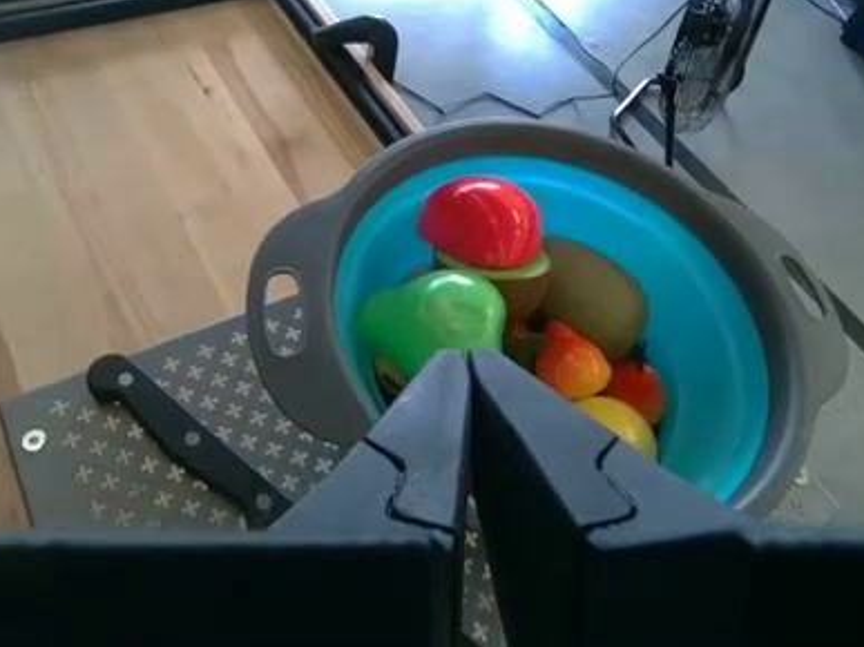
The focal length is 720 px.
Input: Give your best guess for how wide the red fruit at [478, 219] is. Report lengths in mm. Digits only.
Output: 54
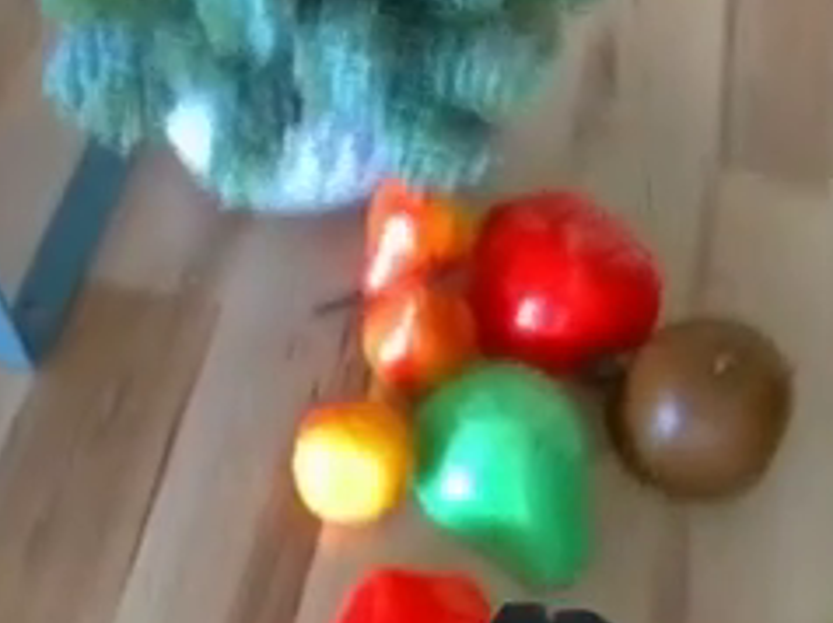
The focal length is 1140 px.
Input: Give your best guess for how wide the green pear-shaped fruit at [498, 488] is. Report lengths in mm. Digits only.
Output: 43
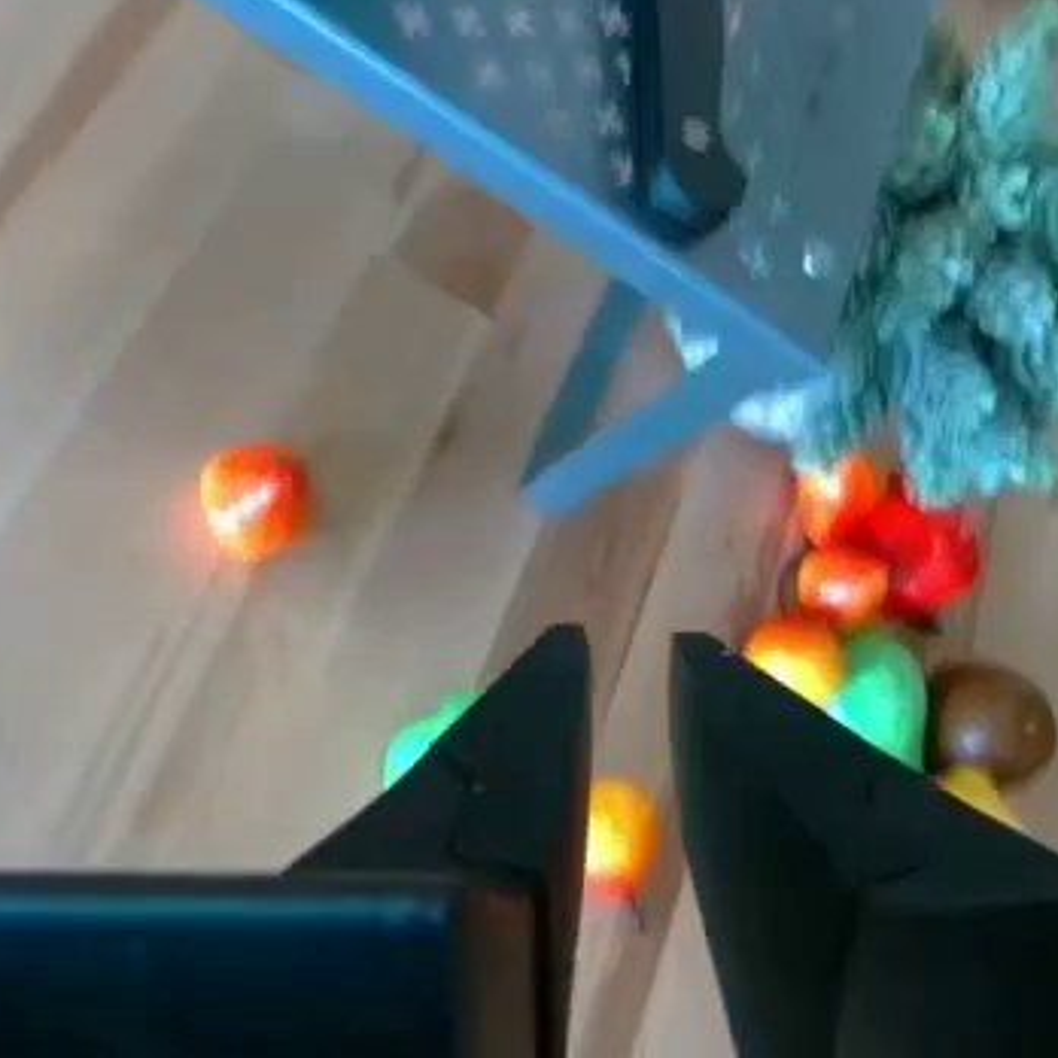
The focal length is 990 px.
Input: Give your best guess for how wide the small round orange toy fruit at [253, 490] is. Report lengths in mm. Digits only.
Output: 29
